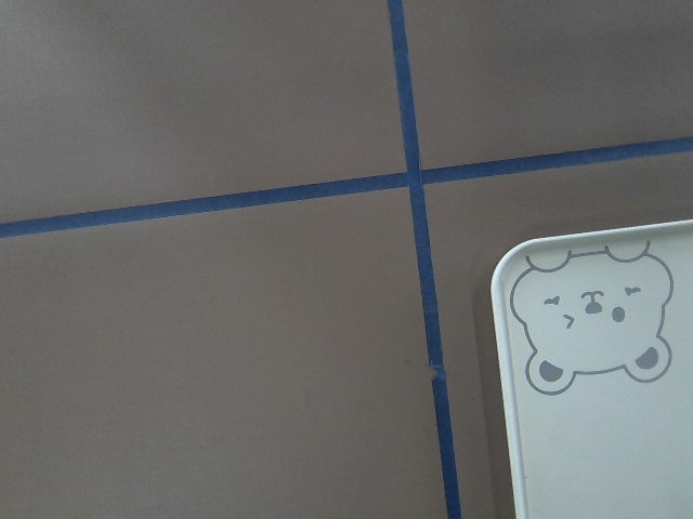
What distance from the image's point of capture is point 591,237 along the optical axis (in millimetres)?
344

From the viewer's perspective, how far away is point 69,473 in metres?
0.358

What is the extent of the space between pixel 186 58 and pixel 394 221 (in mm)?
181

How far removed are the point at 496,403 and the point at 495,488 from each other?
0.060 meters

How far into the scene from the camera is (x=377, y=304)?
0.351 metres

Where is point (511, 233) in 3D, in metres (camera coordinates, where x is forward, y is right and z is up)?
(0.348, 0.114, 0.020)

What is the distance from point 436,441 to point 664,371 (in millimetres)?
166

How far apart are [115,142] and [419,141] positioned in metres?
0.210

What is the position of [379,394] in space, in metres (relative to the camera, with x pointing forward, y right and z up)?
(0.354, 0.023, -0.093)

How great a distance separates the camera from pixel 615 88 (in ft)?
1.125

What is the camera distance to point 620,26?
0.341 metres

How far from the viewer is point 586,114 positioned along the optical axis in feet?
1.128

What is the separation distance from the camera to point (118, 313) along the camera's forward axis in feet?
1.158

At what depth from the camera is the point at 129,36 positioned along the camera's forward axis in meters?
0.344

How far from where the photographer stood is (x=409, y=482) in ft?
1.168

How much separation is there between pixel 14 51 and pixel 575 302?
1.393ft

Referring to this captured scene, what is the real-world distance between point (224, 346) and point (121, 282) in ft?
0.277

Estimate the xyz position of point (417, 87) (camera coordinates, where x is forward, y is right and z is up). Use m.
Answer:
(0.344, 0.048, 0.120)
